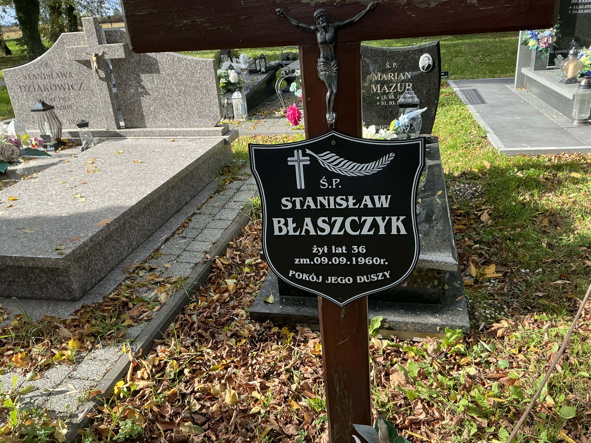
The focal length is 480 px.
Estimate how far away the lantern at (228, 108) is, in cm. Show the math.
Edges: (227, 97), (228, 120)
Real size ~ 26.1 cm
Apparent size = sqrt((228 - 227)**2 + (120 - 97)**2) = 23 px
Depth = focal length * real size / apparent size = 480 * 26.1 / 23 = 544.7 cm
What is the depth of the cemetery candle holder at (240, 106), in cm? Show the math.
Edges: (237, 88), (241, 118)
Real size ~ 34.4 cm
Apparent size = sqrt((241 - 237)**2 + (118 - 88)**2) = 30 px
Depth = focal length * real size / apparent size = 480 * 34.4 / 30 = 550.4 cm
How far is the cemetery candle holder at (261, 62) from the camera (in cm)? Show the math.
Edges: (261, 53), (262, 73)
Real size ~ 33.0 cm
Apparent size = sqrt((262 - 261)**2 + (73 - 53)**2) = 20 px
Depth = focal length * real size / apparent size = 480 * 33.0 / 20 = 792.0 cm
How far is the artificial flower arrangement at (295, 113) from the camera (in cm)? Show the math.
Edges: (287, 107), (298, 124)
Real size ~ 19.9 cm
Apparent size = sqrt((298 - 287)**2 + (124 - 107)**2) = 20 px
Depth = focal length * real size / apparent size = 480 * 19.9 / 20 = 477.6 cm
